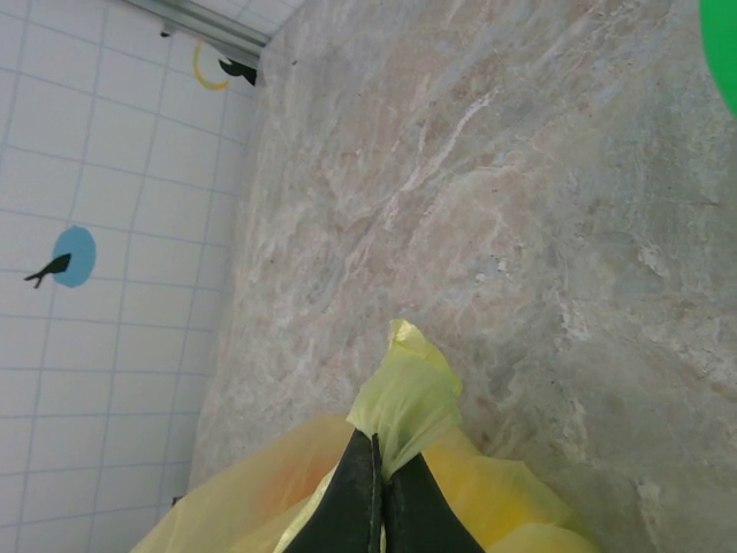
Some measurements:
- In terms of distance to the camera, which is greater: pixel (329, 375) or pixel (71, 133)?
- Pixel (71, 133).
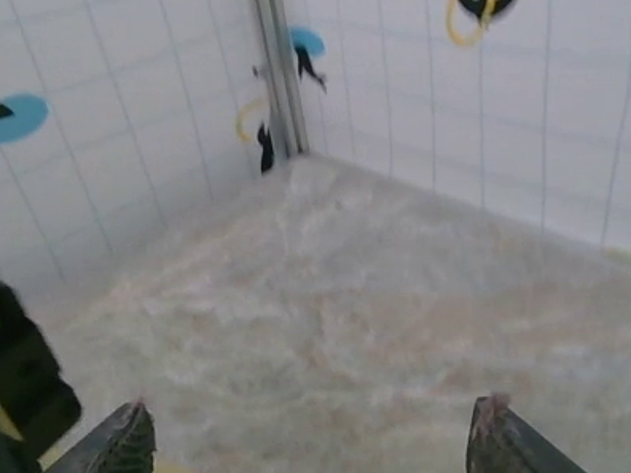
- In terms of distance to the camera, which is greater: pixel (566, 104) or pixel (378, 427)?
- Pixel (566, 104).
